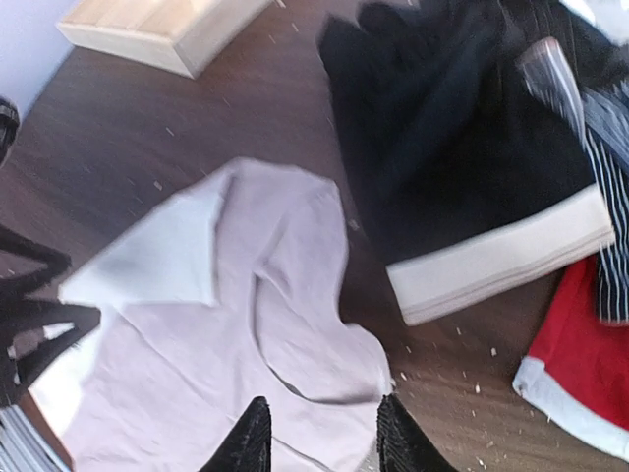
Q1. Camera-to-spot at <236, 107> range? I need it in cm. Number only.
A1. 26.8

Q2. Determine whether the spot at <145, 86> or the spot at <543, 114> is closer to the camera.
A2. spot at <543, 114>

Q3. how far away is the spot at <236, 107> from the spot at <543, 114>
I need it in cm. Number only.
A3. 23.8

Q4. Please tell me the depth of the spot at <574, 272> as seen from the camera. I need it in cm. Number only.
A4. 18.0

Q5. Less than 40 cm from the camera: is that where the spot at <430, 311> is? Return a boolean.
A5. True

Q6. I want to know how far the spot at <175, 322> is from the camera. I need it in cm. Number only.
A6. 22.2

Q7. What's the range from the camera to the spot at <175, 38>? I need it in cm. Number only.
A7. 24.6

